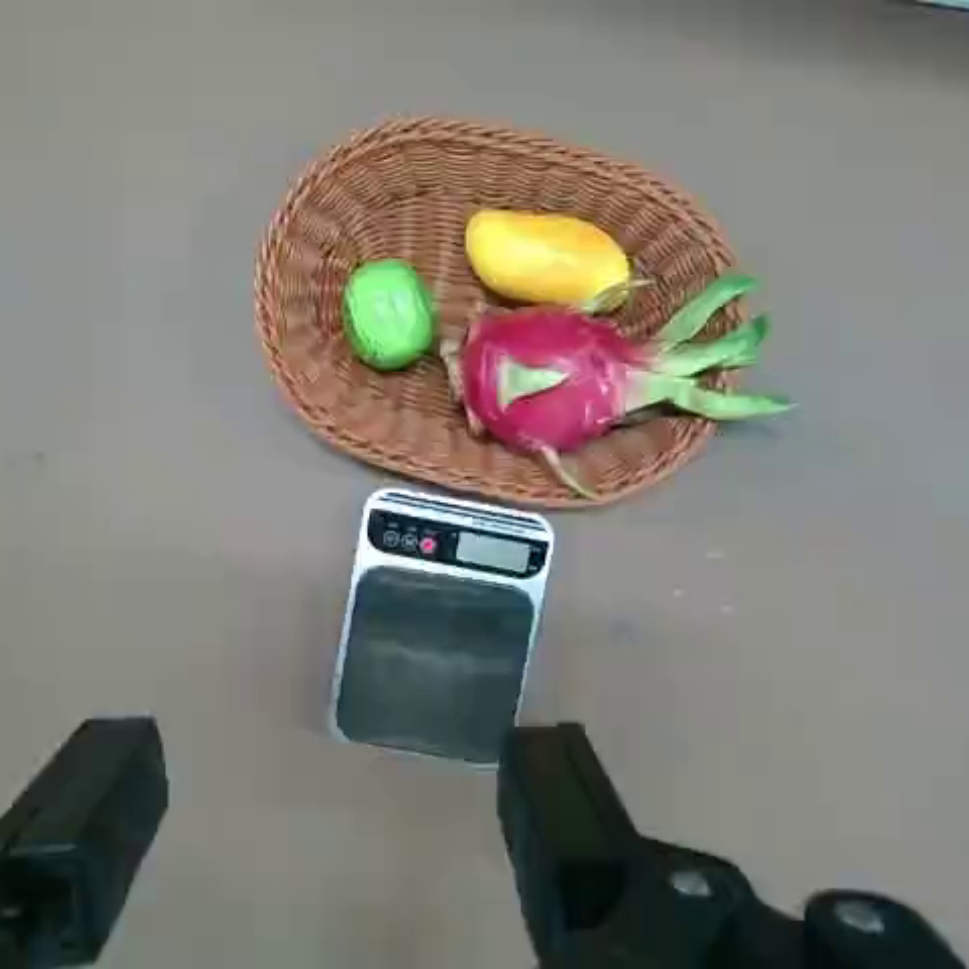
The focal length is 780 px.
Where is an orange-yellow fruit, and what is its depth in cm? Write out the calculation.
Pixel: (546, 259)
Endpoints: (465, 252), (632, 266)
Size in the image = sqrt((632 - 465)**2 + (266 - 252)**2) = 168 px
True size ~ 11.6 cm
Distance from the camera = focal length * true size / size in the image = 780 * 11.6 / 168 = 53.9 cm
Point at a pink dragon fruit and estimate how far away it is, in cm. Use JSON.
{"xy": [546, 378], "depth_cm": 47.5}
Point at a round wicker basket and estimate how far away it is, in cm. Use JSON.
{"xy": [324, 233], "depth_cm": 57.7}
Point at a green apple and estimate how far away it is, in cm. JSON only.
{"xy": [390, 311], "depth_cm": 52.5}
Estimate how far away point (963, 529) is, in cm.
60.5
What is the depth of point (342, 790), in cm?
63.9
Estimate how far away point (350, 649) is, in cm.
60.6
